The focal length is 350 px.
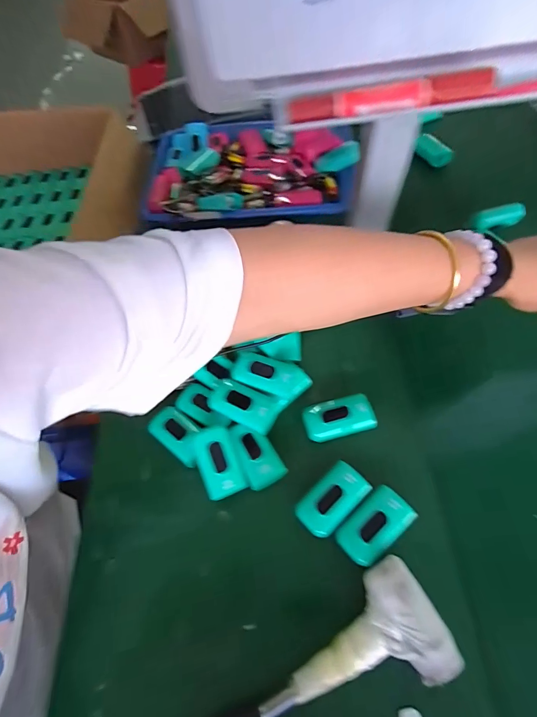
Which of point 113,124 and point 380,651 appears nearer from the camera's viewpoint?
point 380,651

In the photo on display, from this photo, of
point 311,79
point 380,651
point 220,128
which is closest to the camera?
point 380,651

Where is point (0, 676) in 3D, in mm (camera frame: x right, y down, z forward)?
(-191, 227, 240)

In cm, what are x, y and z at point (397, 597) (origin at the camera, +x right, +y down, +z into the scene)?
(9.9, 18.4, 26.1)

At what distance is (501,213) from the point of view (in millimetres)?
500

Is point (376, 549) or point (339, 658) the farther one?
point (376, 549)

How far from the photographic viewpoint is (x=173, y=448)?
0.36 m

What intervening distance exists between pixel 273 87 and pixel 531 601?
59.4 cm

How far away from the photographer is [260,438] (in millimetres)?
351

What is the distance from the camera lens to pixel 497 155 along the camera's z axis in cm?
57.5

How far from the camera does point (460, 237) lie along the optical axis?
278mm

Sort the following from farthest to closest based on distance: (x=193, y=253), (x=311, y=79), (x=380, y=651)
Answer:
(x=311, y=79), (x=380, y=651), (x=193, y=253)

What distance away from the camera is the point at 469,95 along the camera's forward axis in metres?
0.27

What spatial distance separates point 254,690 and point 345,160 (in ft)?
2.14

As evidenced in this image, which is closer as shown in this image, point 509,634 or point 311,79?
point 311,79

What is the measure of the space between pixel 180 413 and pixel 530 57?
420 millimetres

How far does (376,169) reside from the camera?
0.36m

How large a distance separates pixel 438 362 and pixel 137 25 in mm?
1658

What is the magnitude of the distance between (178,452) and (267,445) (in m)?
0.09

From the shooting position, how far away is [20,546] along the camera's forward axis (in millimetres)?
267

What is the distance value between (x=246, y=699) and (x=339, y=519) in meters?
0.16

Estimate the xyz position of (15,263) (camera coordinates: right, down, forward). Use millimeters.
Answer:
(-125, -46, 179)

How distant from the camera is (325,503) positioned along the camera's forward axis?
31.0 centimetres
